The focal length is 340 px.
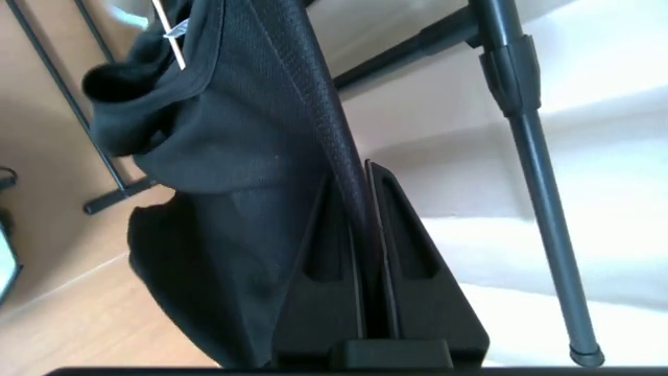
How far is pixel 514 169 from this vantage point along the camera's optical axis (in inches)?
18.38

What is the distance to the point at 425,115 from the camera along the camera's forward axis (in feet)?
1.787

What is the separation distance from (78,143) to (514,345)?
4.182ft

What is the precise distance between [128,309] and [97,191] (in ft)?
1.310

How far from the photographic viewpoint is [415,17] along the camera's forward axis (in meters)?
0.489

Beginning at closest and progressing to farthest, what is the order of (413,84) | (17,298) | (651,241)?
(651,241)
(413,84)
(17,298)

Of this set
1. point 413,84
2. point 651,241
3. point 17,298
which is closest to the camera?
point 651,241

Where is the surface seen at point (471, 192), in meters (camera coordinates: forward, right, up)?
(0.535, 0.224, -0.007)

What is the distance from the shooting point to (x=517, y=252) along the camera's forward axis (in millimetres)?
512

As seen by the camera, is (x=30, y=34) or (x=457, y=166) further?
(x=30, y=34)

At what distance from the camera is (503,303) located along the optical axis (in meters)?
0.570

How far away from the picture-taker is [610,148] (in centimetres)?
32.9

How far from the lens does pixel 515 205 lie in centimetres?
48.3

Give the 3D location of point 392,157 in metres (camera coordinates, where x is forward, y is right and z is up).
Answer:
(0.640, 0.118, 0.059)

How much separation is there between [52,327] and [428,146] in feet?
3.818

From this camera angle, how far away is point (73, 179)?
1029 millimetres

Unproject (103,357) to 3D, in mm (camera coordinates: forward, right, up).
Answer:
(1043, -711, -530)

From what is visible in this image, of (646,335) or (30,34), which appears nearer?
(646,335)

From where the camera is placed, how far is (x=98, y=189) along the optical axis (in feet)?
3.508

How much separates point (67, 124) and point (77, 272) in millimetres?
454

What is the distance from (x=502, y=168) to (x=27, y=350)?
128.9 cm

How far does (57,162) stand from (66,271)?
329mm

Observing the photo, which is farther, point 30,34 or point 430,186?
point 30,34
